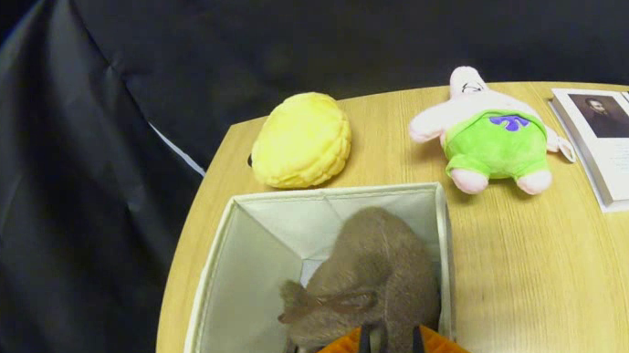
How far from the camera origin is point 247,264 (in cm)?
27.5

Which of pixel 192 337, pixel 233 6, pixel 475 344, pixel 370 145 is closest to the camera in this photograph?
pixel 192 337

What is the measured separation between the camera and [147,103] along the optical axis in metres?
0.843

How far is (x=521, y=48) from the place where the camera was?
48.0cm

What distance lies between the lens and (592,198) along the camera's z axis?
0.281m

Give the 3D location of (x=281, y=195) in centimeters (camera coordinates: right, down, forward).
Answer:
(-2.8, 1.8, 25.1)

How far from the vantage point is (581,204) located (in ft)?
0.935

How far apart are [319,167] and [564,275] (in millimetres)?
363

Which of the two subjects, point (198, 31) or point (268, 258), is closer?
point (268, 258)

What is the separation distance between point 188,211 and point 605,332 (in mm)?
1110

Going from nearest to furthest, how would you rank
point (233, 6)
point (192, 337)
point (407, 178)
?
point (192, 337) < point (407, 178) < point (233, 6)

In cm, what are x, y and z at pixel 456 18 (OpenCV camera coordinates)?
(25.8, -38.4, 48.3)

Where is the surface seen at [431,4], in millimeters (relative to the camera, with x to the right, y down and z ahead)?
(200, -408, 476)

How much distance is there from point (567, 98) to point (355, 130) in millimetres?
403

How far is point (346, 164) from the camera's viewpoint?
1.626 feet

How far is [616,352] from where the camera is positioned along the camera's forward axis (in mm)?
141

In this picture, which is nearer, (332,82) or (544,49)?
(544,49)

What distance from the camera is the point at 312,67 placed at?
0.681 metres

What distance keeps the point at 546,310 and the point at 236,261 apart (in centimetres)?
33.8

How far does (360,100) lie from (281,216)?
1.364 feet

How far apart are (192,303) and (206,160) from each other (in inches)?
27.48

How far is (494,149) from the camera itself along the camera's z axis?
0.292 metres

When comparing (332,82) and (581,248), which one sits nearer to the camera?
(581,248)
